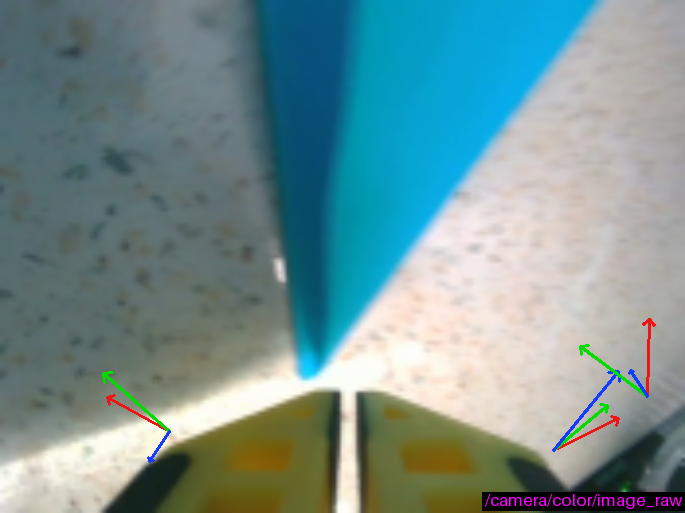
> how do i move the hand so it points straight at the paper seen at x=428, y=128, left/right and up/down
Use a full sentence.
To line the gripper up with the paper seen at x=428, y=128, it should move 2 cm right and 6 cm up.
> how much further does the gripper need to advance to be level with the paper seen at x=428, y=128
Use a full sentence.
The remaining forward travel before the fingers are even with the paper seen at x=428, y=128 is 3 cm.
